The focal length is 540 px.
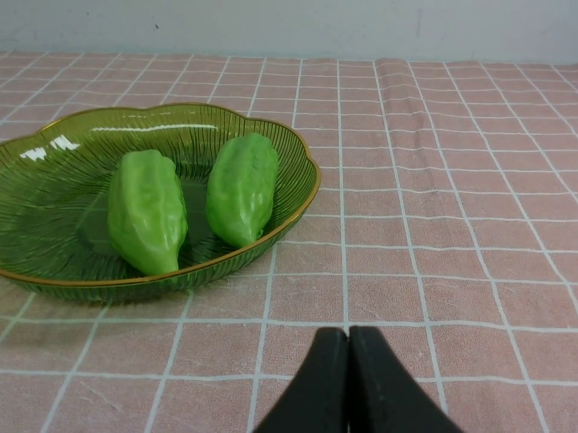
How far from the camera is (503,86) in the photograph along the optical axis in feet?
2.189

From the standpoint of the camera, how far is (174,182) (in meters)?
0.386

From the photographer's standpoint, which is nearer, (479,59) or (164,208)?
(164,208)

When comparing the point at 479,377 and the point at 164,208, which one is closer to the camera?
the point at 479,377

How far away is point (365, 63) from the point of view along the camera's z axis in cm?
74.3

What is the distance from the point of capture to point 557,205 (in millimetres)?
431

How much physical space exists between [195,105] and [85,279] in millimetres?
196

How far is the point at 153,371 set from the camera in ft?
0.965

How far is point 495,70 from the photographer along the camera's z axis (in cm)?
71.7

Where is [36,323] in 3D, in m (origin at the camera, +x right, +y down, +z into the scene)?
(-0.145, 0.062, 0.327)

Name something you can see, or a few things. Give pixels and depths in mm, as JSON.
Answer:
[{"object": "cloth", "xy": [397, 102], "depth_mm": 622}, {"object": "green plate", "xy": [6, 198], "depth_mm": 413}]

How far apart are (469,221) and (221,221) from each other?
0.191 m

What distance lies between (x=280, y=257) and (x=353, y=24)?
45.2 centimetres

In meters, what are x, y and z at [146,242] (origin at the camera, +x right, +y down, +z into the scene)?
(-0.085, 0.016, 0.336)

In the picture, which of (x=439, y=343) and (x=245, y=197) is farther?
(x=245, y=197)

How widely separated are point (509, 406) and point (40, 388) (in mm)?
238

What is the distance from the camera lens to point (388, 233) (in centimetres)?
39.8

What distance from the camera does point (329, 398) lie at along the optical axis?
85 millimetres
